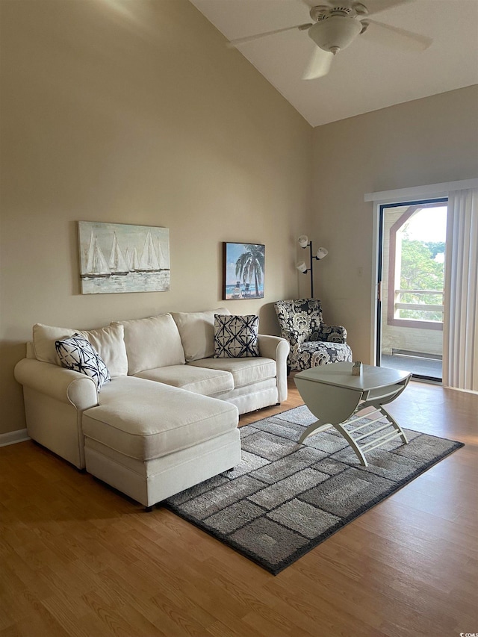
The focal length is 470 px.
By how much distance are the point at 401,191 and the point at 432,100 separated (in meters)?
0.93

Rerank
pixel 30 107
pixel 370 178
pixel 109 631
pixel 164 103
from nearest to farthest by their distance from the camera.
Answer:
pixel 109 631, pixel 30 107, pixel 164 103, pixel 370 178

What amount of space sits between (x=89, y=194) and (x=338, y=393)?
2514 millimetres

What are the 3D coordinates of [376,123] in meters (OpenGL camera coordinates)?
(1.55, 2.19, -5.30)

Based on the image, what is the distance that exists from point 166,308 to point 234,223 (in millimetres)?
1259

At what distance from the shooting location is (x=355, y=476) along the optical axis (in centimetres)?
290

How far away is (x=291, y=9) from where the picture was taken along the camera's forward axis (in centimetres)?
416

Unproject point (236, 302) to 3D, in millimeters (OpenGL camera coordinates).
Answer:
(-29, 173, -5203)

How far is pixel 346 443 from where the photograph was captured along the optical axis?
3404 mm

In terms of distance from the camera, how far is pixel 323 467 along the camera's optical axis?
3.01 meters

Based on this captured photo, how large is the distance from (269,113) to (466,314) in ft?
10.0

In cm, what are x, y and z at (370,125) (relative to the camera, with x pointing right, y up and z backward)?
(150, 220, -536)

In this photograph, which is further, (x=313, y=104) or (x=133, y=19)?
(x=313, y=104)

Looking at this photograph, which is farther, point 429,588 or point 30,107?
point 30,107

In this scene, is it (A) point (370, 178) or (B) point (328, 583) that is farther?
(A) point (370, 178)

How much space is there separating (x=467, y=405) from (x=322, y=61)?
319 cm

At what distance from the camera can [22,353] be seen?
3562 mm

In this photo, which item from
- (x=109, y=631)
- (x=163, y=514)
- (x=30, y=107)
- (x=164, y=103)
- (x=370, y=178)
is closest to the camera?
(x=109, y=631)

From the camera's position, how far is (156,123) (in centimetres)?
427

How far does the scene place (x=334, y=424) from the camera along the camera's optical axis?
3.15 meters

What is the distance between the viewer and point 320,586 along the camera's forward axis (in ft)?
6.33

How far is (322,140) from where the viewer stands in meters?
5.88

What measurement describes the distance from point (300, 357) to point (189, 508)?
272 cm
